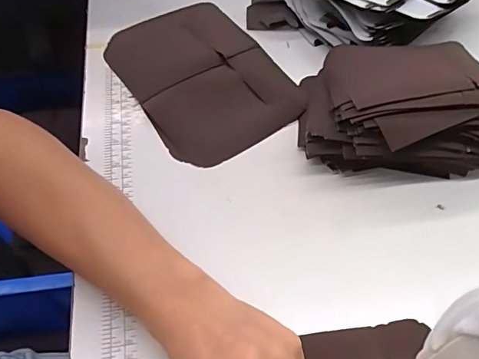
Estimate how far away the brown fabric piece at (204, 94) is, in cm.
43.2
